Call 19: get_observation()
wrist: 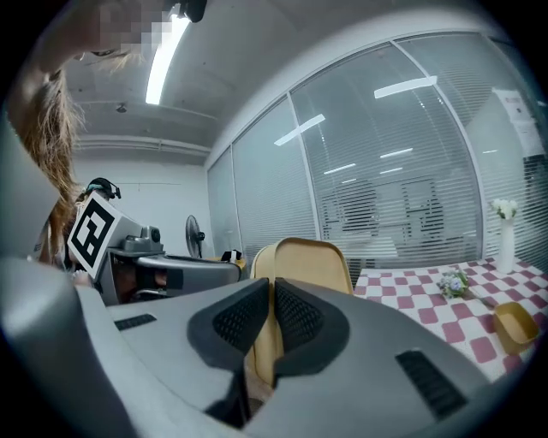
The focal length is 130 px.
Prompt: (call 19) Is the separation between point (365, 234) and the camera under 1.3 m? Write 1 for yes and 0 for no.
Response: 1

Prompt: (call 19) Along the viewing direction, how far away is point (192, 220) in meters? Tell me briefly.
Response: Roughly 2.09 m from the viewpoint.

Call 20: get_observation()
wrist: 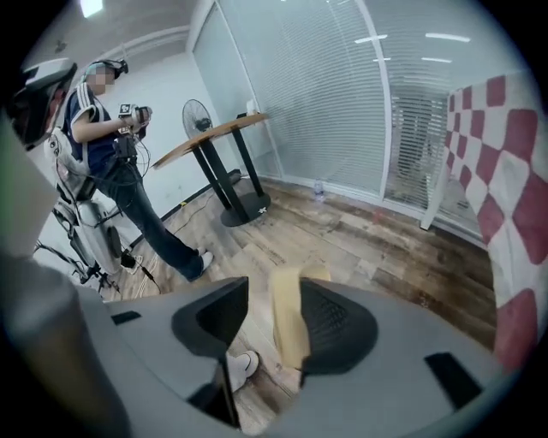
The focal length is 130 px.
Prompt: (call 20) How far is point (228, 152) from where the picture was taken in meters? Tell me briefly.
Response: I'd say 2.19 m.

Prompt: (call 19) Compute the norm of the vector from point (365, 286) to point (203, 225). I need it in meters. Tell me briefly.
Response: Best guess: 2.64 m.

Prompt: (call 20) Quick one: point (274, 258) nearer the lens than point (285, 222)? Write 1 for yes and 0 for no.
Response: 1

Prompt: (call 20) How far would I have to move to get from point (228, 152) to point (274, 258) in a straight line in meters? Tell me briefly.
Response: Roughly 2.20 m.

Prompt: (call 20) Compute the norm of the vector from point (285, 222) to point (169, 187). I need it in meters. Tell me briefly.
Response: 2.07 m or so.

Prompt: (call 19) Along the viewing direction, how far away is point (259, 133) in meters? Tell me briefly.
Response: Approximately 1.30 m.

